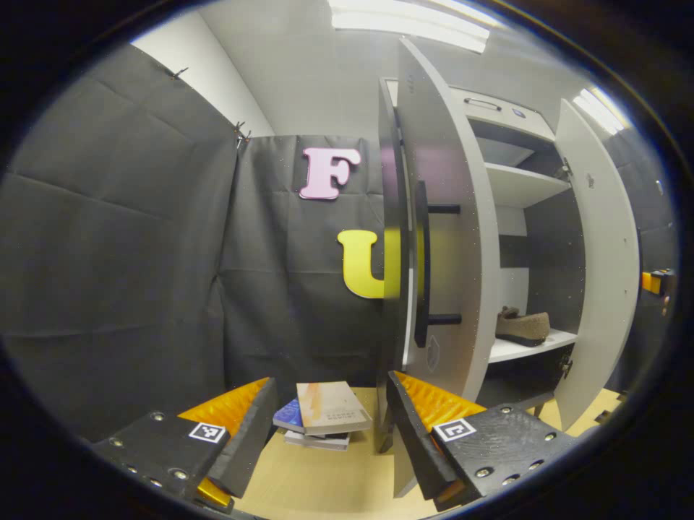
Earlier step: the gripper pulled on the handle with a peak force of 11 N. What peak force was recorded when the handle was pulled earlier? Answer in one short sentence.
The peak pulling force was 11 N.
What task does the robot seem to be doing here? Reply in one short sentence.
It seems to be opening or closing a cabinet, or handling the shoe inside it.
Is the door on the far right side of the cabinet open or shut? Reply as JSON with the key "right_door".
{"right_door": "open"}
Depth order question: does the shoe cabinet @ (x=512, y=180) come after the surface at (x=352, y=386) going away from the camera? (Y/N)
N
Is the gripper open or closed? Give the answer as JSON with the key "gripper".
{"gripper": "open"}
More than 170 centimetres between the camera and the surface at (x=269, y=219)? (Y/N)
N
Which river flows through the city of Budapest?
The Danube
